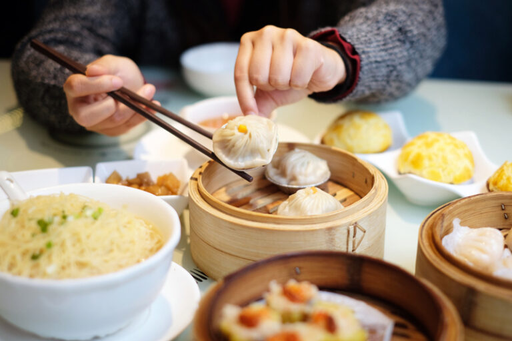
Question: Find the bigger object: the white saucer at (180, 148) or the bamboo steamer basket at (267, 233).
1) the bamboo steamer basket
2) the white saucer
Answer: 2

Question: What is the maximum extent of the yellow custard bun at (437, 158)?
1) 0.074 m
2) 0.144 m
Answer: 1

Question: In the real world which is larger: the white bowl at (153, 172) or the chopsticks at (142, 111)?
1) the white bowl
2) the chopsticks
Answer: 2

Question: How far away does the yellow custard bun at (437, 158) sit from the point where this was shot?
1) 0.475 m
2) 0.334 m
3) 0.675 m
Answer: 3

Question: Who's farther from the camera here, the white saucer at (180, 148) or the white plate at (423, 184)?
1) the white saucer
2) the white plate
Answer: 1

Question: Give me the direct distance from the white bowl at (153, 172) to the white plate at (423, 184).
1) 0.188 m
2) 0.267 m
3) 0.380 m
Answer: 2

